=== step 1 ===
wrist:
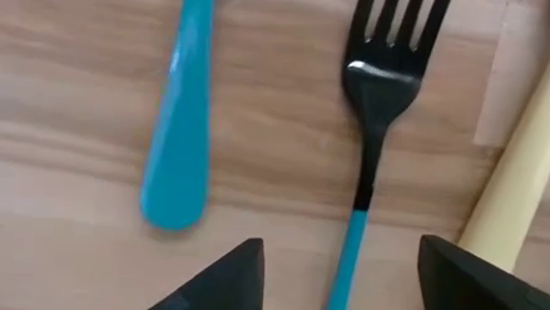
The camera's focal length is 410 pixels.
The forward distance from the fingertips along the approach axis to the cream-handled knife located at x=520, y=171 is 2.7 cm.
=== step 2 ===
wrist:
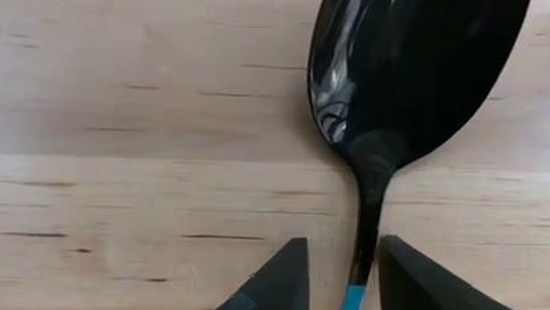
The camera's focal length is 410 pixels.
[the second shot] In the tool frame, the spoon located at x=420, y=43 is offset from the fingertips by 1.3 cm to the right, 5.3 cm up and 0.7 cm back.
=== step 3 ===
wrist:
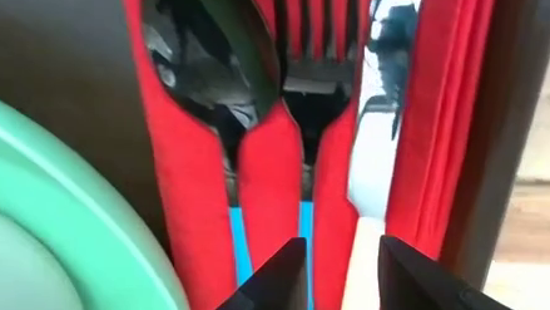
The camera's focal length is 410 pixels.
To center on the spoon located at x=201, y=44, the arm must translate left.
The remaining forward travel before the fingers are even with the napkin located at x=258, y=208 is 5.5 cm.
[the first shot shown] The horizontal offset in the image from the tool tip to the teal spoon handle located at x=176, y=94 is 4.9 cm to the left.
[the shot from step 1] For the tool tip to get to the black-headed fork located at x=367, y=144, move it 0.9 cm to the right, 2.2 cm up and 3.0 cm forward.
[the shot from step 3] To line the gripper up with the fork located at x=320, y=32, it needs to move 0.6 cm to the left.
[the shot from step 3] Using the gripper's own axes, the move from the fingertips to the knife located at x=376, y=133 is 1.4 cm to the right, 2.2 cm up and 4.3 cm forward.
